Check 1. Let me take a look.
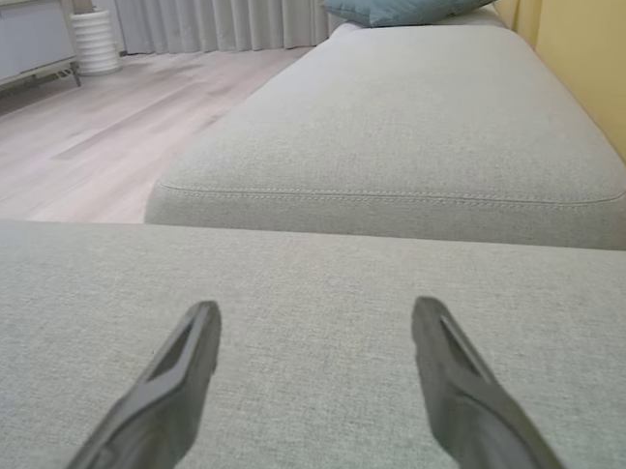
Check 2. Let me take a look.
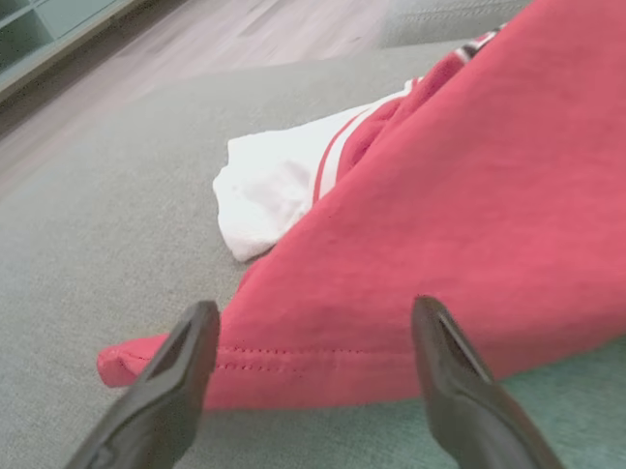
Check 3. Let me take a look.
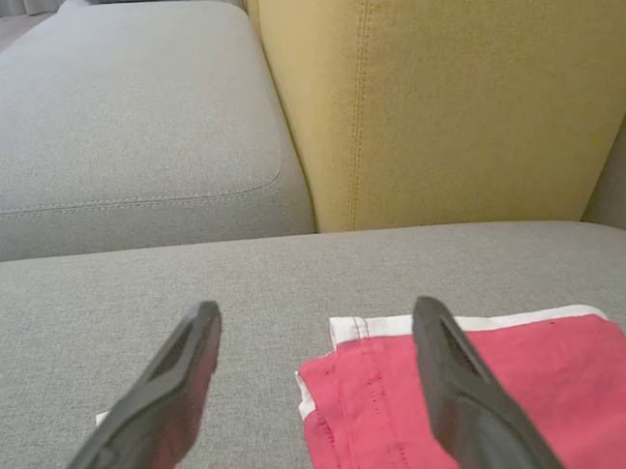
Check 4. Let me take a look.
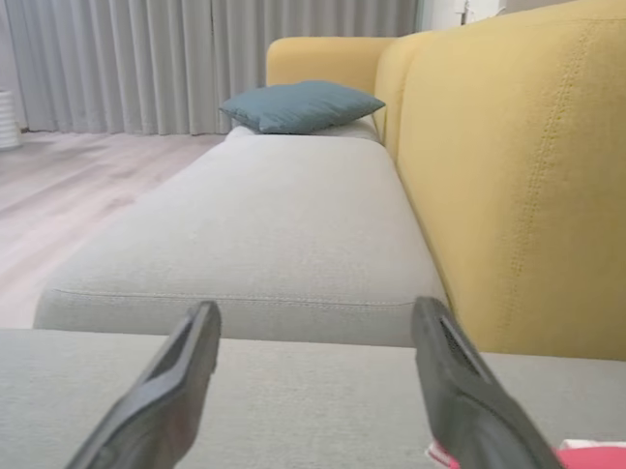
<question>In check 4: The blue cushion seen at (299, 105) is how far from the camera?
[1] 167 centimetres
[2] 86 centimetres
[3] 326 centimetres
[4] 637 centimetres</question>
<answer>1</answer>
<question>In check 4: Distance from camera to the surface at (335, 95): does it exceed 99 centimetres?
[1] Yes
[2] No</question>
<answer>1</answer>
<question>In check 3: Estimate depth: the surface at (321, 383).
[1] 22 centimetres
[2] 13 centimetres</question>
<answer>1</answer>
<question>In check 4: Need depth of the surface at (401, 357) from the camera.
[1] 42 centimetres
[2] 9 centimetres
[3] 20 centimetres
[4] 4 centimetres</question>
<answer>1</answer>
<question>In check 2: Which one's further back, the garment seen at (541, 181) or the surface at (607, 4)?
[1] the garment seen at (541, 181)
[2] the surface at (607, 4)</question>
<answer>2</answer>
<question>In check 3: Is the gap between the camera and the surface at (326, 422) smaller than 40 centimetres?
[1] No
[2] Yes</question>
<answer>2</answer>
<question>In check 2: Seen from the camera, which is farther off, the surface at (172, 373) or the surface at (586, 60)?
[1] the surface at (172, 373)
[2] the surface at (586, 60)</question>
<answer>2</answer>
